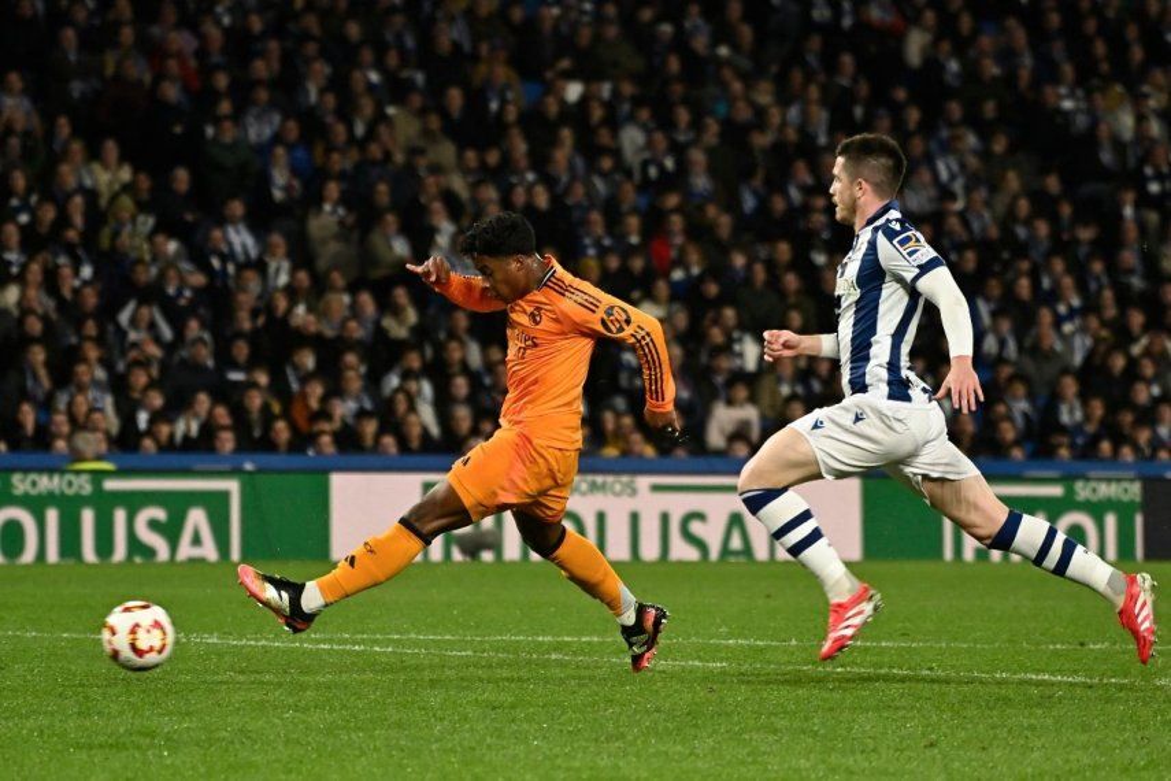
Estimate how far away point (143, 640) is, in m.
15.453
